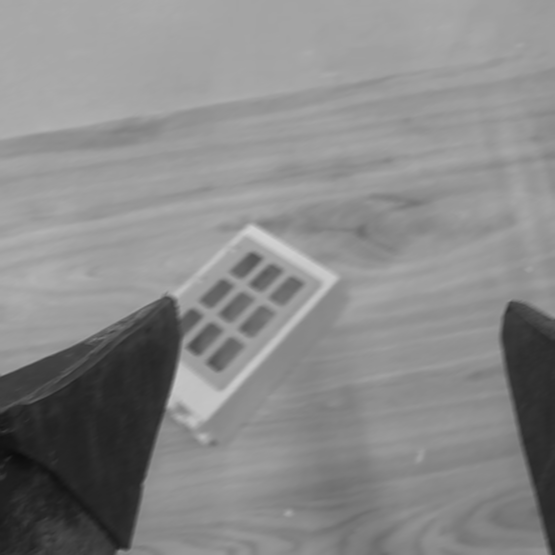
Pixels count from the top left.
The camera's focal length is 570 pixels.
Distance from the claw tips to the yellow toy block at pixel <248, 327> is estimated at 0.136 metres.
